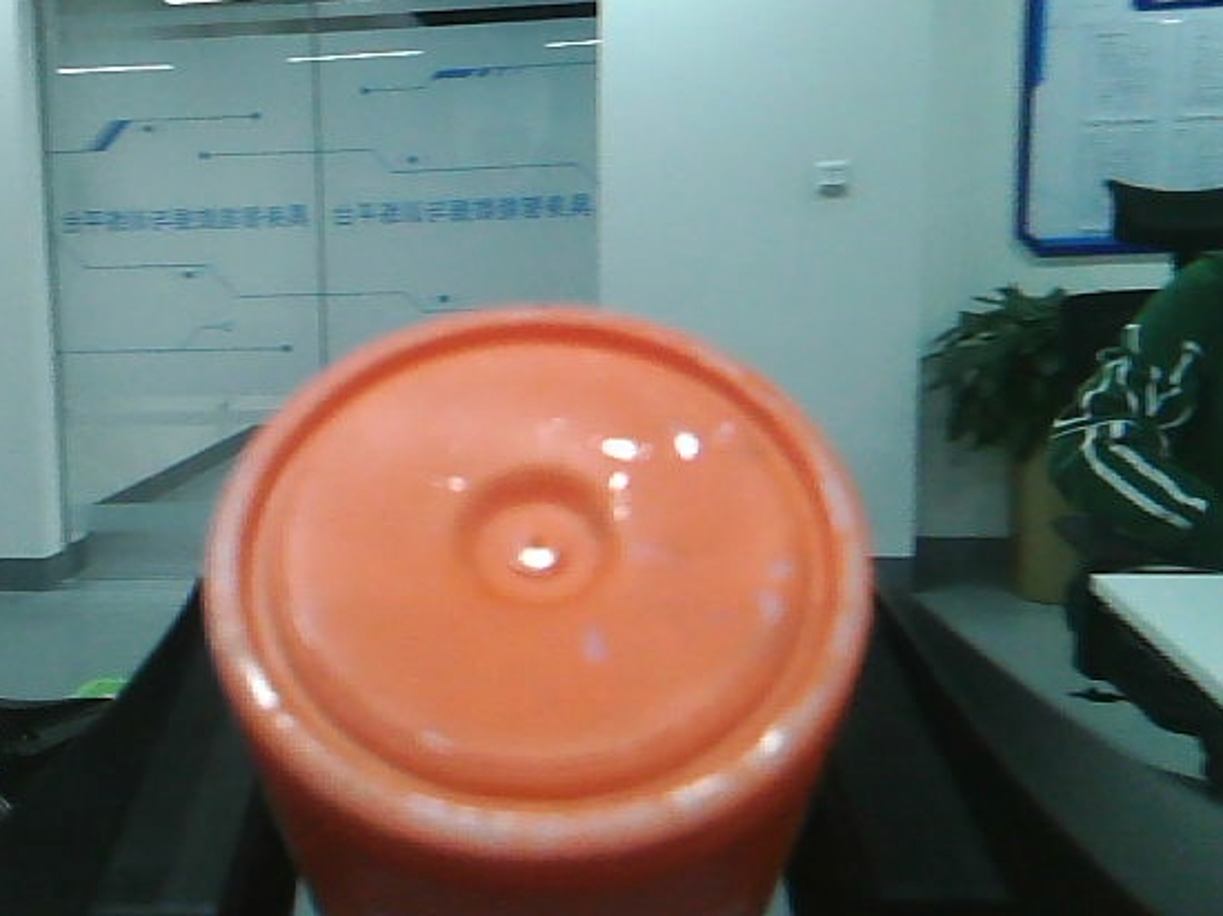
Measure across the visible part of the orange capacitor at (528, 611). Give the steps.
Physical size ≈ 5.0 cm
Opposite edges: (205, 611), (870, 611)
Size in pixels = 870 − 205 = 665 px
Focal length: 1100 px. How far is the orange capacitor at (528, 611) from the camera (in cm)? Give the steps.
Depth = focal length × physical size / size in pixels = 1100 × 5.0 / 665 = 8.3 cm
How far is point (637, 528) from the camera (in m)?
0.09
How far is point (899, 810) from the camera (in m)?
0.08
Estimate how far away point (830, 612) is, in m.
0.08
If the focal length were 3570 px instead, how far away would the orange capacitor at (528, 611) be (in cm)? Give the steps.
Depth = focal length × physical size / size in pixels = 3570 × 5.0 / 665 = 26.8 cm
